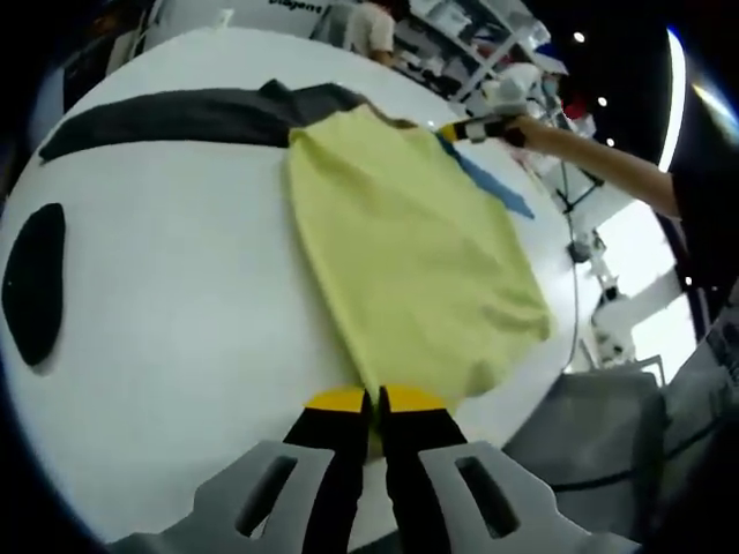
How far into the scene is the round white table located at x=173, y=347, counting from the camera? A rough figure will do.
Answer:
Estimated at 9 centimetres.
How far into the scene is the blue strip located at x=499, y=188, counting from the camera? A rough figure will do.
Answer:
Estimated at 49 centimetres.
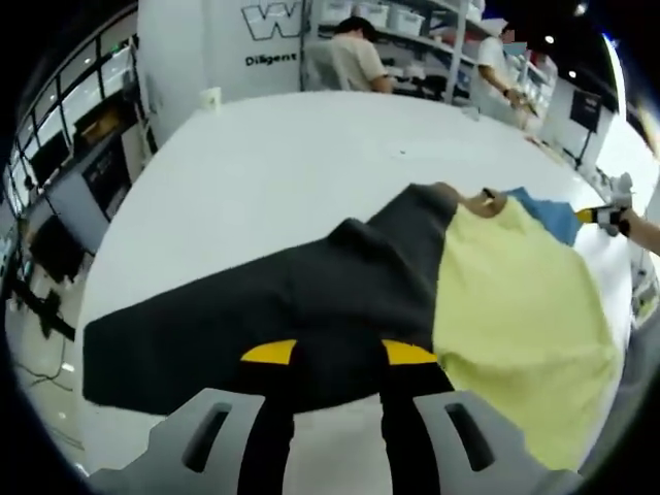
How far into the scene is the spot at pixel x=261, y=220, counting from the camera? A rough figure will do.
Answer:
Estimated at 19 centimetres.
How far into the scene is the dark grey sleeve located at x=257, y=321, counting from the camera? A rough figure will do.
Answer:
Estimated at 13 centimetres.
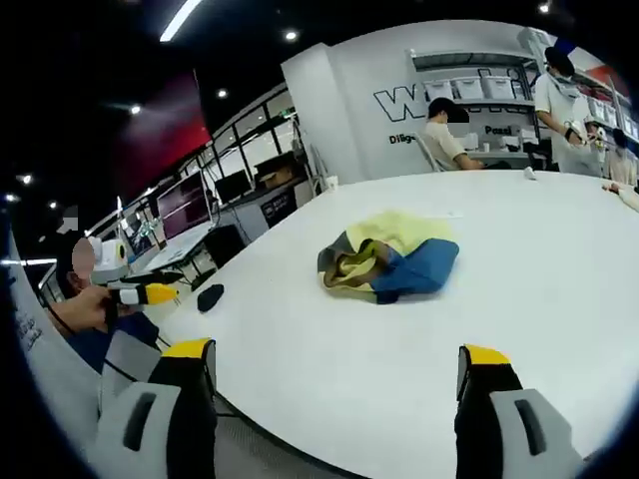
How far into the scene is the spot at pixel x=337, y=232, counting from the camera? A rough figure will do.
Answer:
Estimated at 64 centimetres.
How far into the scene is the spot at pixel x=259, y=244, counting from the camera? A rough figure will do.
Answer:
Estimated at 76 centimetres.
